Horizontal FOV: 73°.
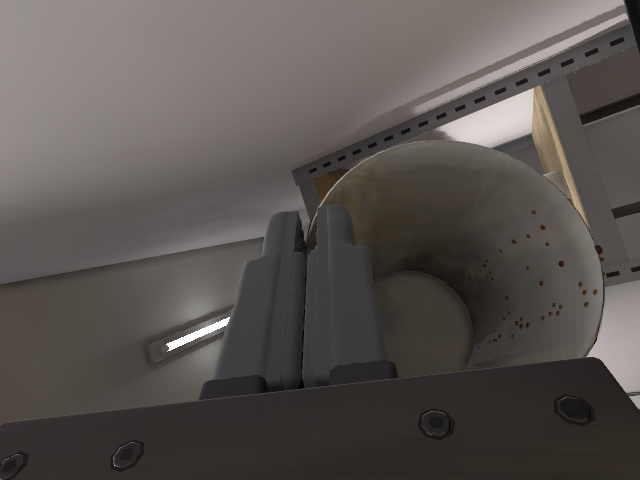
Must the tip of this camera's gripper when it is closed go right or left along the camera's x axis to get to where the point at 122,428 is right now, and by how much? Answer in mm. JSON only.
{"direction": "left", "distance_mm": 28}

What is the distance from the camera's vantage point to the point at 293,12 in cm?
38.7

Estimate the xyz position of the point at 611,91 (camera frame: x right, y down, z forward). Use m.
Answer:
(0.915, -0.466, 1.365)

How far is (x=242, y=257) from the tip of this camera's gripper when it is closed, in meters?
2.306

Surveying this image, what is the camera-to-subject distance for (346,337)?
0.088 m

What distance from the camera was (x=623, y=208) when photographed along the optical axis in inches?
65.51

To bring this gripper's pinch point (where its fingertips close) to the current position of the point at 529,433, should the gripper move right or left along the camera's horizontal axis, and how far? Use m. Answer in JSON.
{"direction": "right", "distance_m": 0.028}

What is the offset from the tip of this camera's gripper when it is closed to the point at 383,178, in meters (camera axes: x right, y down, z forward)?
(0.027, -0.026, 0.021)

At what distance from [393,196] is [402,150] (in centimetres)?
2.8

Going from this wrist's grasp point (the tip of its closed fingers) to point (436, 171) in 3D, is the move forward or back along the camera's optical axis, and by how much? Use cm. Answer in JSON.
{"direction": "forward", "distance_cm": 2.2}

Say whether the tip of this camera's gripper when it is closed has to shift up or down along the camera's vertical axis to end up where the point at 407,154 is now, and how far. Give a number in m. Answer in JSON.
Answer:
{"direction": "up", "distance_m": 0.034}

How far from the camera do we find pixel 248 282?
0.112 meters

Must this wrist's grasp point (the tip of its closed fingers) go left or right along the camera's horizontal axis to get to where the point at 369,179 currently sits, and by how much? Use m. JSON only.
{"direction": "right", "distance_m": 0.021}

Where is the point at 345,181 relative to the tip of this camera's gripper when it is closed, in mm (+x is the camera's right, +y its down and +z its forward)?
(11, -23, 6)

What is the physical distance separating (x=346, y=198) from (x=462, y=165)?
47 mm

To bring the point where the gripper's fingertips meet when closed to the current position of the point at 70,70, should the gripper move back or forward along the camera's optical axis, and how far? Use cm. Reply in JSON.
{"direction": "forward", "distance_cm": 21.4}

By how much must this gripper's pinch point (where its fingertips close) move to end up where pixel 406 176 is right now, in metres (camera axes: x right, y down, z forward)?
(0.037, -0.027, 0.024)

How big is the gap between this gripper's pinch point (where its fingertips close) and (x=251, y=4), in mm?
286

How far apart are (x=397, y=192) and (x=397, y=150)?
0.027 metres

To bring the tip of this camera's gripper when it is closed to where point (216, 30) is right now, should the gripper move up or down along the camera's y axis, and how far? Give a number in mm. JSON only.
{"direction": "up", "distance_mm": 183}
